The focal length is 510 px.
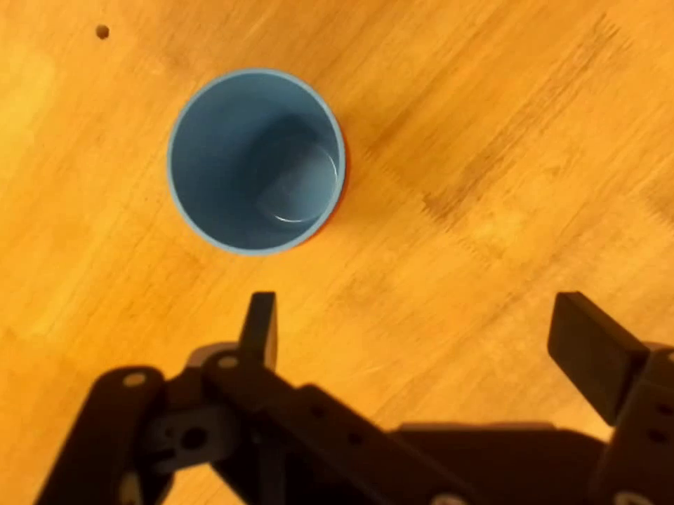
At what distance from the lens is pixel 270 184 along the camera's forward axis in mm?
316

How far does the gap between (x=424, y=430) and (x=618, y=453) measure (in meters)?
0.03

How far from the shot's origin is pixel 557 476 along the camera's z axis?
85 mm

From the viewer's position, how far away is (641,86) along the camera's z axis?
0.27 metres

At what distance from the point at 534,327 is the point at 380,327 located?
3.70 inches

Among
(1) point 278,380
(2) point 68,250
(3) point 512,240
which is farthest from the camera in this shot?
(2) point 68,250

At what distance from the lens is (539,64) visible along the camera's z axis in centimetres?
27.4

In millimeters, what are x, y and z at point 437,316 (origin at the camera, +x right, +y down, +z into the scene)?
(63, 40, 325)

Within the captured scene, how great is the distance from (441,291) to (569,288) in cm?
7.2

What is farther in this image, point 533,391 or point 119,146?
point 119,146

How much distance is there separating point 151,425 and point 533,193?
0.825 feet

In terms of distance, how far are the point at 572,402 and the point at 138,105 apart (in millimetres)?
334

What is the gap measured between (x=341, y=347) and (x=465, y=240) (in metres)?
0.11

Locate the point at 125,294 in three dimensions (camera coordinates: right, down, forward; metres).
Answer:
(-0.157, 0.031, 0.380)

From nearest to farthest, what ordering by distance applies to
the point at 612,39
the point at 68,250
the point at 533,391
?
1. the point at 612,39
2. the point at 533,391
3. the point at 68,250

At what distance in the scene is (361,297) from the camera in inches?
13.14

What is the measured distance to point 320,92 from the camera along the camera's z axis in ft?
1.00

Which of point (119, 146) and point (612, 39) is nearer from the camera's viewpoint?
point (612, 39)

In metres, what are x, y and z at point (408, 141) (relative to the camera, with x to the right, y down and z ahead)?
(0.041, -0.065, 0.301)

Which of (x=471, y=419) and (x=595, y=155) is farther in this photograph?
(x=471, y=419)

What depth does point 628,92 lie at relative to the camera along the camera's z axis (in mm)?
267

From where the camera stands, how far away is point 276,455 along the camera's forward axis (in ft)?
0.31

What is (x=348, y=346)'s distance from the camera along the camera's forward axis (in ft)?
1.14
